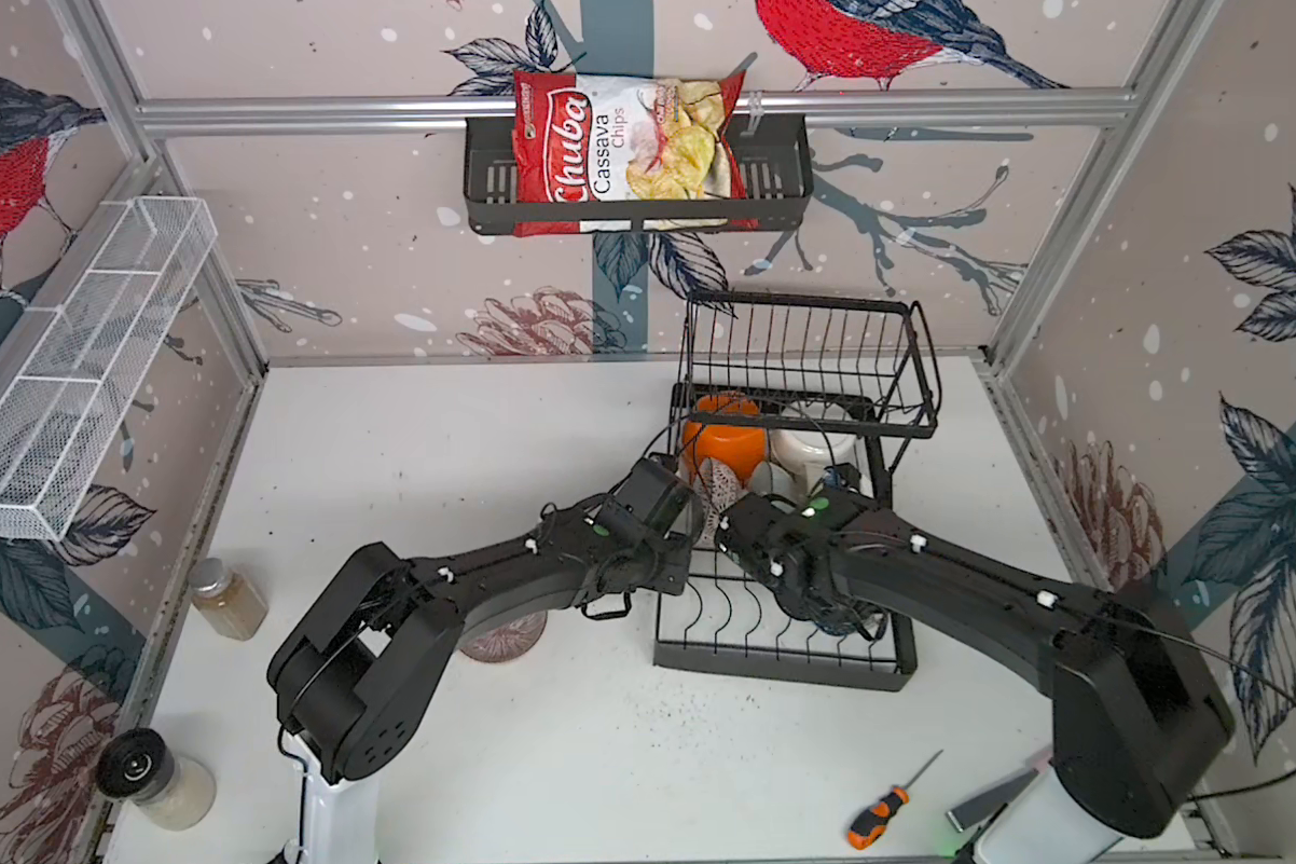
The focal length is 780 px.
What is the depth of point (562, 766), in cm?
84.8
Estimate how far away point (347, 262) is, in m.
1.124
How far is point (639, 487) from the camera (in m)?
0.737
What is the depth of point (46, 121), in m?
0.831
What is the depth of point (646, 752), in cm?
85.4
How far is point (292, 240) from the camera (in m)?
1.119
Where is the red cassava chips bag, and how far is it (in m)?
(575, 135), 0.882 m
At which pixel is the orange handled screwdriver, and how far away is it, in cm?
(871, 825), 79.0 cm
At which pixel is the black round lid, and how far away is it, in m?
(135, 749), 0.742 m
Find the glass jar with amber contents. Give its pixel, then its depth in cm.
(224, 598), 88.2 cm
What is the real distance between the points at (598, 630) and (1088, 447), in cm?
71.0
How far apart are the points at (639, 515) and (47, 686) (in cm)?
64.5
